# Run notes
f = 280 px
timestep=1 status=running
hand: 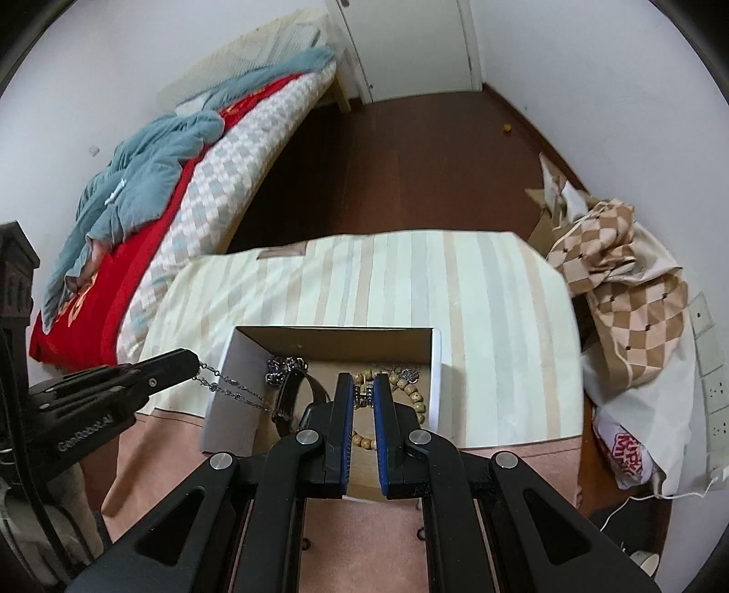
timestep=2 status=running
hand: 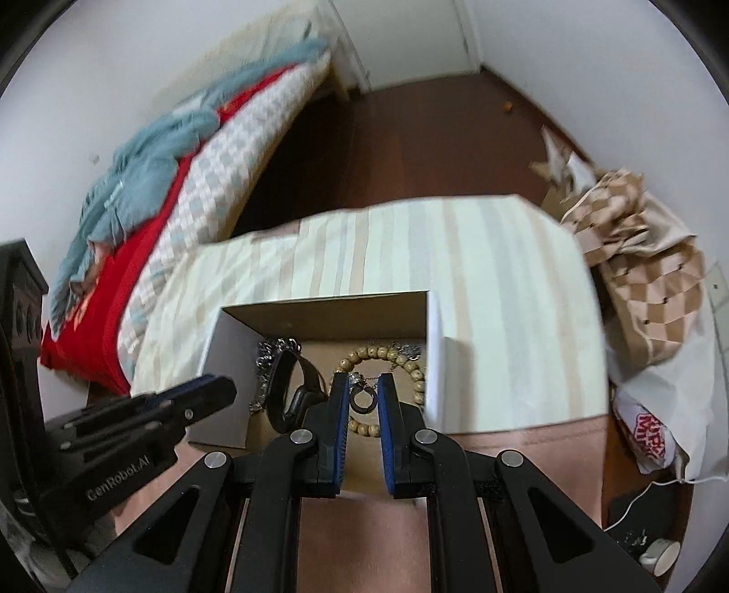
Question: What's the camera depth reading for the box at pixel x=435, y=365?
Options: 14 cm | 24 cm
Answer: 14 cm

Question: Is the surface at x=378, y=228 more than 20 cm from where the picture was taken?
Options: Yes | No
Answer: Yes

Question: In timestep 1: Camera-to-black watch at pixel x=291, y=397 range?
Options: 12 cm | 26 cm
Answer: 26 cm

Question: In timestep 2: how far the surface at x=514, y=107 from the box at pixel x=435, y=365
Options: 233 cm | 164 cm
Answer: 164 cm

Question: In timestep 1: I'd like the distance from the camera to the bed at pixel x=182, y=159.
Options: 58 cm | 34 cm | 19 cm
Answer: 58 cm

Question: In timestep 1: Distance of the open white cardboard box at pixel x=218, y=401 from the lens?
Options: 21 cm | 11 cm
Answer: 21 cm

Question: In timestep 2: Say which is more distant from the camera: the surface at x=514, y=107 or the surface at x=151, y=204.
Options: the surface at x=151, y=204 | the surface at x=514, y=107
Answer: the surface at x=514, y=107

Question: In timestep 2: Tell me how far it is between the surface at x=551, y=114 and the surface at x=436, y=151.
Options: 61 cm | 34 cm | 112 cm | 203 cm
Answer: 61 cm

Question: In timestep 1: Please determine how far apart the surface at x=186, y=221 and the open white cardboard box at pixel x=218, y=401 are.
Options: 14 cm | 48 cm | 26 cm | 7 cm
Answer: 48 cm

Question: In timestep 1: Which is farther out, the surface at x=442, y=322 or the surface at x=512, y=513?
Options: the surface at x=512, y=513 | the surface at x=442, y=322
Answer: the surface at x=442, y=322

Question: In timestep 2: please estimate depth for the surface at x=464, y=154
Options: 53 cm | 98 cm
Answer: 98 cm

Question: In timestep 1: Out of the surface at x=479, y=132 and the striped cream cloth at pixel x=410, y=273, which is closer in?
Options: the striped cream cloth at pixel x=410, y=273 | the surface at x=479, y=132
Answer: the striped cream cloth at pixel x=410, y=273

